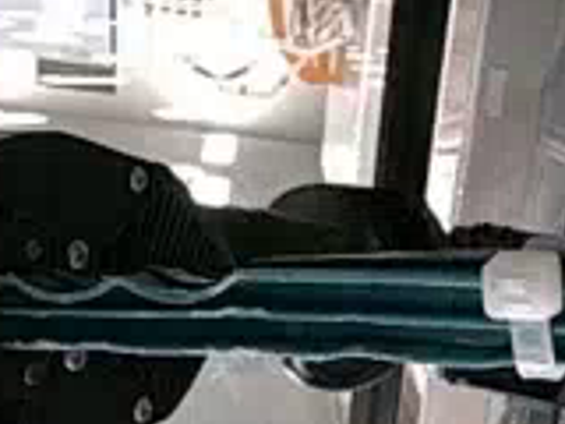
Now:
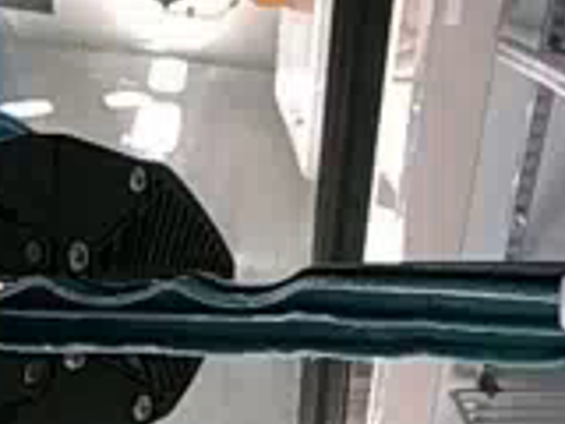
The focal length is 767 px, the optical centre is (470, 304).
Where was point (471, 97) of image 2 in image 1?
[512, 181]
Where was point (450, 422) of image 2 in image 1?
out of view
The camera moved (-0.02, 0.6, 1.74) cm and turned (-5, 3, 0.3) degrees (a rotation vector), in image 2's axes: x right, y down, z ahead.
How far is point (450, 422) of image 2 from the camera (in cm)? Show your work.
Match in image 1: out of view, so can't triangulate
Depth ≈ 67.4 cm
